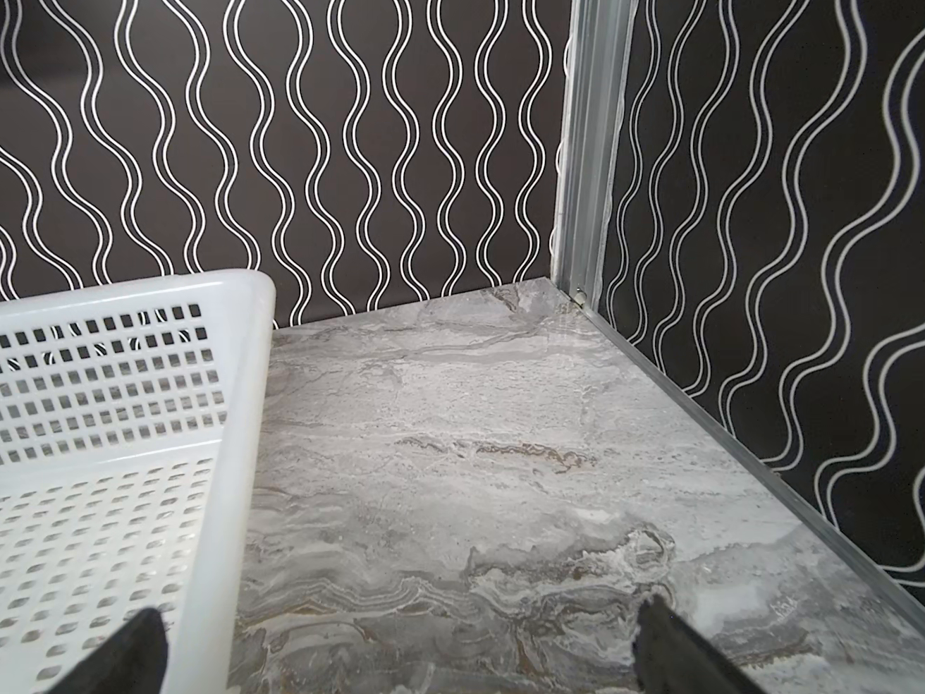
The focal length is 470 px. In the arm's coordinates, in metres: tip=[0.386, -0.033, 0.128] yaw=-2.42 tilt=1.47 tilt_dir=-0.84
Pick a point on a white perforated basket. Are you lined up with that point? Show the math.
White perforated basket: pixel (1, 462)
Spot straight below the gripper: below the picture
Offset right in the picture ≈ -0.264 m
Offset up in the picture ≈ 0.172 m
Picture right, in the arm's axes = (cos(yaw), sin(yaw)) = (cos(-2.42), sin(-2.42)) = (-0.751, -0.661)
Picture up, in the arm's axes = (-sin(yaw), cos(yaw)) = (0.661, -0.751)
Move = offset right · picture right + offset up · picture up = -0.264 · (-0.751, -0.661) + 0.172 · (0.661, -0.751) = (0.312, 0.045) m
Goal = tip + move = (0.386, -0.033) + (0.312, 0.045) = (0.698, 0.012) m
Distance to move = √(0.312² + 0.045²) = 0.315 m
Lined up (within 0.02 m)? 0.315 ≥ 0.02, so no
